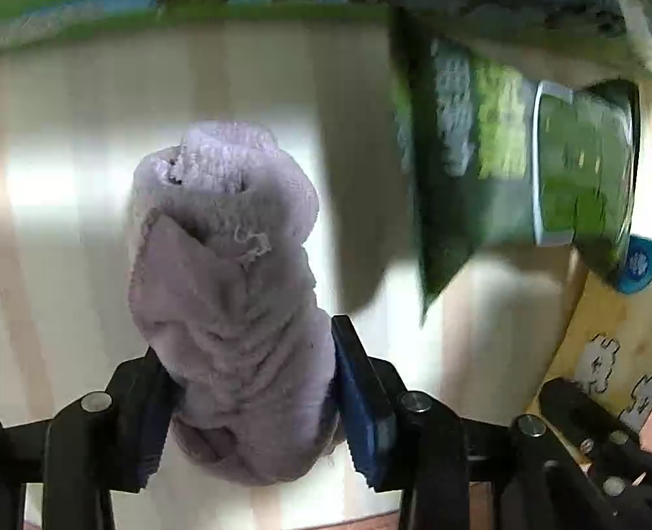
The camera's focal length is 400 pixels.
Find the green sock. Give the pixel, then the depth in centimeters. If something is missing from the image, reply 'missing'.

missing

In this picture, how far from the camera is the crumpled lilac sock located at (225, 274)? [centimeters] Number only. If something is missing from the image, reply 'missing'.

7.9

